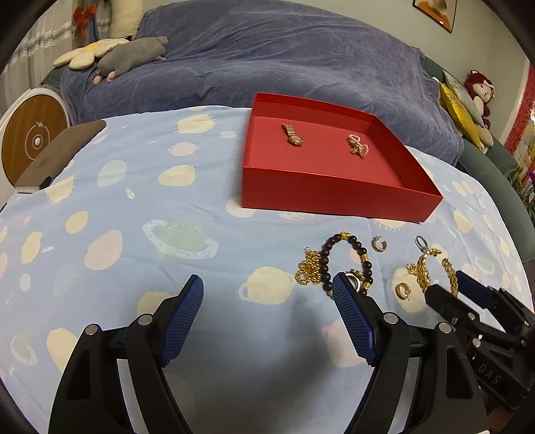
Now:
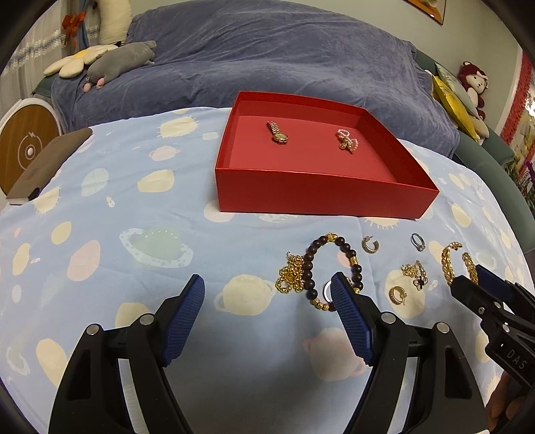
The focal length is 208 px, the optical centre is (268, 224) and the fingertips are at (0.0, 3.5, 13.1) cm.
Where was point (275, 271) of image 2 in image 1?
[294, 264]
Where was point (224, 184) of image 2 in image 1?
[246, 182]
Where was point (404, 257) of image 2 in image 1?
[409, 257]
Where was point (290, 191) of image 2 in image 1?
[310, 191]
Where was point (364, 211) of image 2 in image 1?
[374, 213]
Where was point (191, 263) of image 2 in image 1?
[216, 255]
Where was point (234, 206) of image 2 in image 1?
[255, 203]
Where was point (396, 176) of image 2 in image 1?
[402, 181]
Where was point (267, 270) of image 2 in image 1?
[287, 263]
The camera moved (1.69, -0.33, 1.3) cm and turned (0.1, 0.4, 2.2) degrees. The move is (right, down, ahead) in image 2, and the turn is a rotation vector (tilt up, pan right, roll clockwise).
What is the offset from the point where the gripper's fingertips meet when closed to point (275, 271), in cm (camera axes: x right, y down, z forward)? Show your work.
In image 1: (294, 264)
Lens distortion: small
With the camera's turn undone = (294, 264) rotated by (-0.1, -0.4, -2.2) degrees = (294, 263)
Shift in x = 294 - 275 = 19 px
Pixels from centre = 294 - 268 = 26 px
Depth = (focal length * move right - pixels from centre * move ahead) / shift = (208 * 1.69 - 26 * 1.3) / 19 = (351.52 - 33.8) / 19 = 317.72 / 19 = 16.7 cm
Right of the camera = (x - centre x) * depth / focal length = (275 - 268) * 16.7 / 208 = 0.6 cm
Down from the camera = (y - centre y) * depth / focal length = (271 - 224) * 16.7 / 208 = 3.8 cm
Offset = (right, down, depth) - fingertips = (0.6, 3.8, 16.7) - (0.0, 3.5, 13.1) = (0.6, 0.3, 3.6) cm
Between the fingers? no
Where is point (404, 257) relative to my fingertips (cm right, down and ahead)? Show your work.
In image 1: (409, 257)
Lens distortion: too large to triangulate
Depth by eye ~ 18.1 cm
Right of the camera ~ 14.2 cm
Down from the camera ~ 3.4 cm
Offset = (right, down, depth) - fingertips = (14.2, 3.4, 18.1) - (0.0, 3.5, 13.1) = (14.2, -0.1, 5.0) cm
Between the fingers? no
